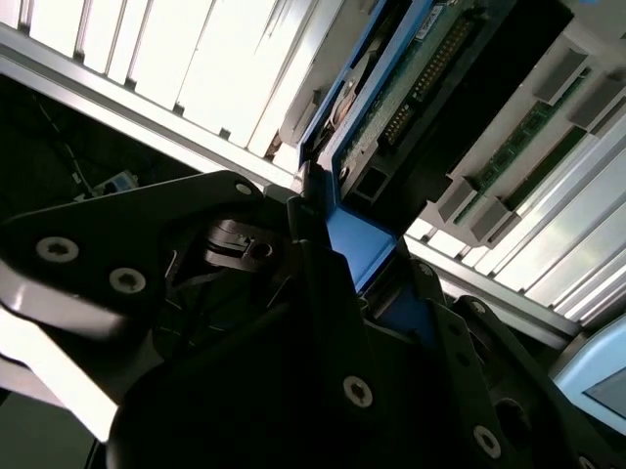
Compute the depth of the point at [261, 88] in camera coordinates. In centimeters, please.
29.5
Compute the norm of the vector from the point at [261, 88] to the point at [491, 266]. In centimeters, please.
26.4
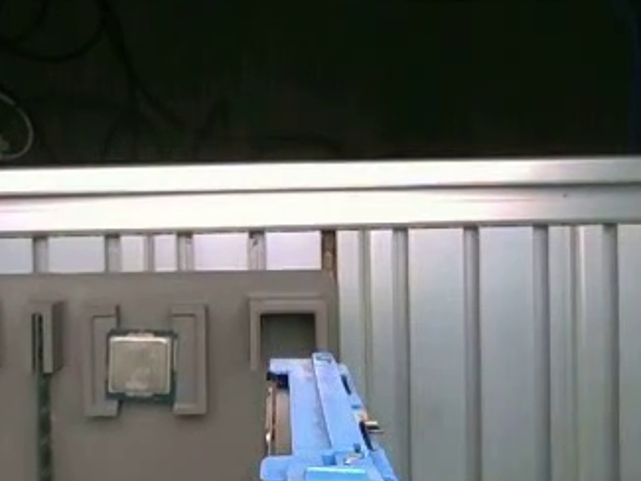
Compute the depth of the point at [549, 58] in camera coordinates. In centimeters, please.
130.3
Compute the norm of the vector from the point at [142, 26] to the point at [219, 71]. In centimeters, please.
14.3
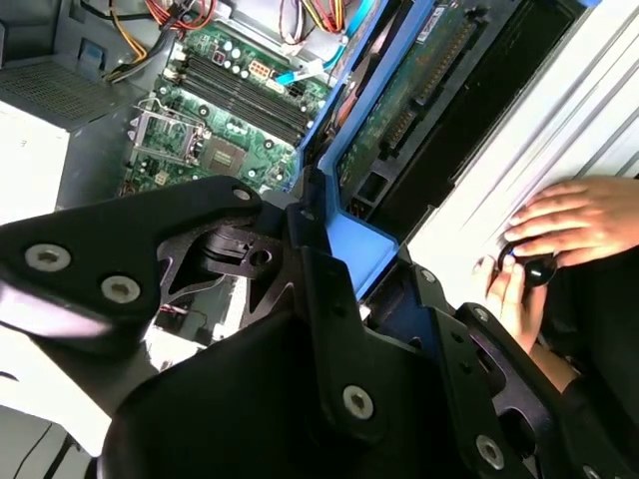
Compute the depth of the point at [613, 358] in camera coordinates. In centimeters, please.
65.4
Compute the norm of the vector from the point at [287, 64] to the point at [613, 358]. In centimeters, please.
69.8
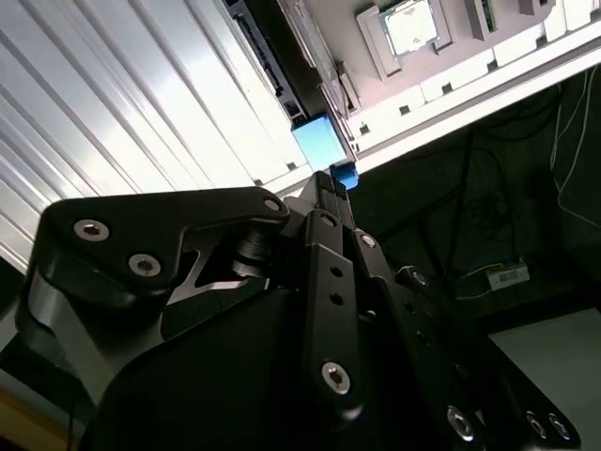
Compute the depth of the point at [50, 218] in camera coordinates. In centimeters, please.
7.0
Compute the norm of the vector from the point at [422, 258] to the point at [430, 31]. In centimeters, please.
125.0
